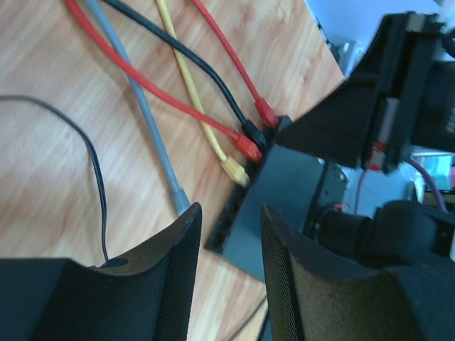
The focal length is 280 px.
lateral move to align with the yellow plug located at (x=232, y=168)	right 1 mm
the red plug located at (x=267, y=114) lateral offset from jaws	right 36 mm
